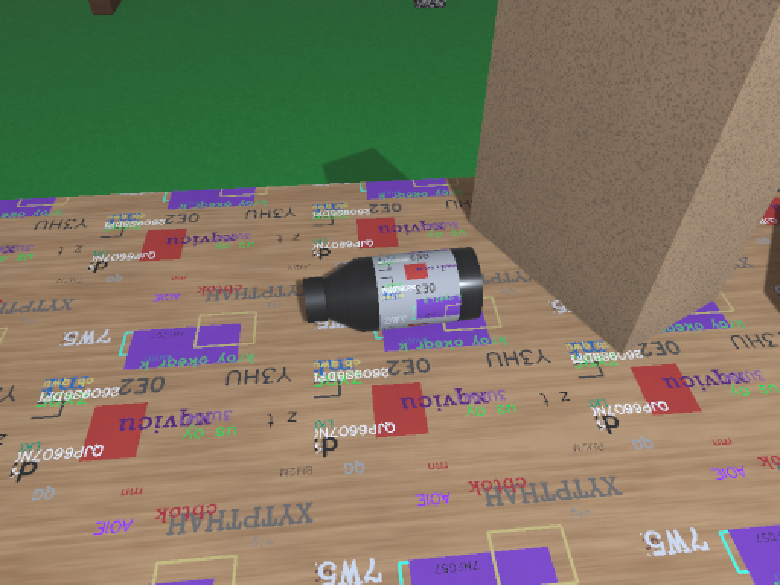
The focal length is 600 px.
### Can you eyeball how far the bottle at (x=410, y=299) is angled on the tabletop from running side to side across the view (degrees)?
9

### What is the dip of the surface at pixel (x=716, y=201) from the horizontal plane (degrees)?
90

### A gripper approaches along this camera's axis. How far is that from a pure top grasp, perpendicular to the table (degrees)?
45

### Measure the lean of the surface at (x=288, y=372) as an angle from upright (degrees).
90

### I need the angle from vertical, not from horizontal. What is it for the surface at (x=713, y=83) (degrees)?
0

